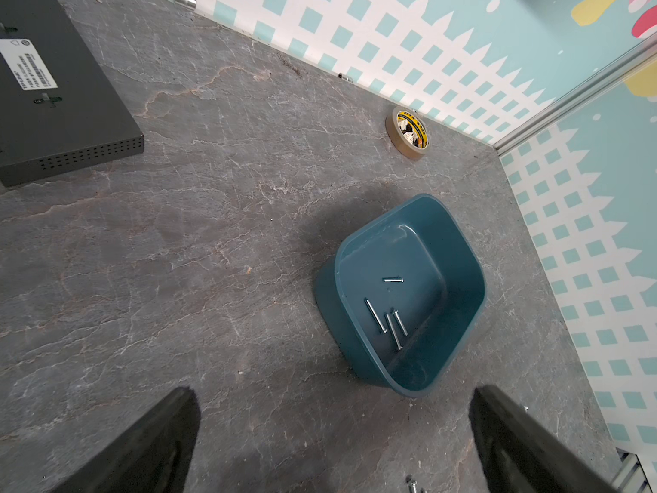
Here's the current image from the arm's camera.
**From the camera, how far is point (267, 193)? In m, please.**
I'd estimate 0.334 metres.

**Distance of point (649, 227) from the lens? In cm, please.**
Close to 59.2 centimetres.

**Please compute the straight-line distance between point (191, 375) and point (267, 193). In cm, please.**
I get 18.8 centimetres.

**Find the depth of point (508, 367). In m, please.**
Point (508, 367) sits about 0.468 metres away.

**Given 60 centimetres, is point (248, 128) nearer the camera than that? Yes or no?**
Yes.

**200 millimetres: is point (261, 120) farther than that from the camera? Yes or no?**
Yes.

